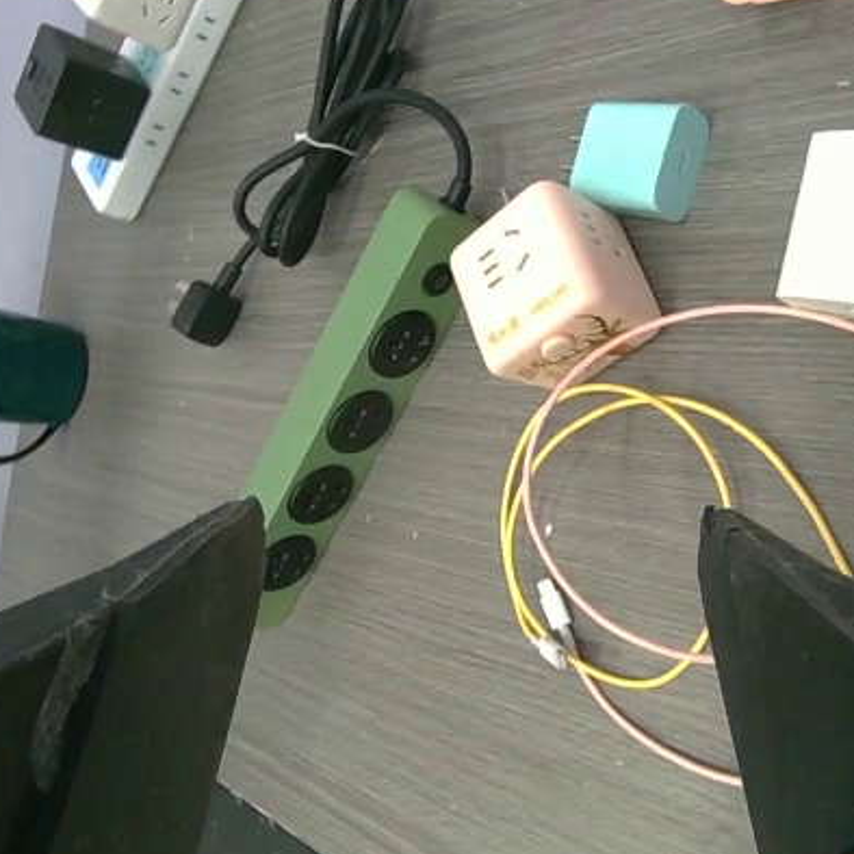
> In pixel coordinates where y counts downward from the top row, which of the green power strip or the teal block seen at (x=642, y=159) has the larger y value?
The green power strip.
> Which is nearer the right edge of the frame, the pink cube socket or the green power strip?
The pink cube socket.
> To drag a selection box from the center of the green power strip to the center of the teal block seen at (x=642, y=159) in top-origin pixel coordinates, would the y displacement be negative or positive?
Negative.
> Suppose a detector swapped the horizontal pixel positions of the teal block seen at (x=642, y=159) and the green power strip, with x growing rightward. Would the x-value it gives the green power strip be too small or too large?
Too large.
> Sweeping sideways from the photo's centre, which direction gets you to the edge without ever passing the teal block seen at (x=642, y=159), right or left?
Left.
